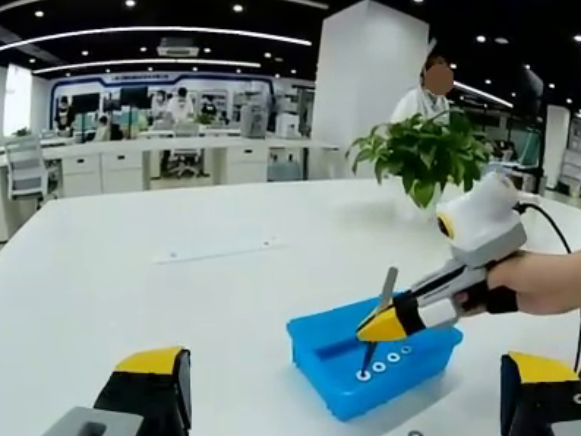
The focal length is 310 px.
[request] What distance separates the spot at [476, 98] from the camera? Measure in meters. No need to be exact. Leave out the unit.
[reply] 4.32
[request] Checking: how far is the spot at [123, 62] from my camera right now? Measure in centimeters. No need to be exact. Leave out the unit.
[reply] 490
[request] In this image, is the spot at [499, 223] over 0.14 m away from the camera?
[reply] yes
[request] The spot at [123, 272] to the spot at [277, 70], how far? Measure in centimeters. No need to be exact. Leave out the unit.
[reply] 575
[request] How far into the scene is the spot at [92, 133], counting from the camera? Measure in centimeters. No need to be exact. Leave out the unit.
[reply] 440
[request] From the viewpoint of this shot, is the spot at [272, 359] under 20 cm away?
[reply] no
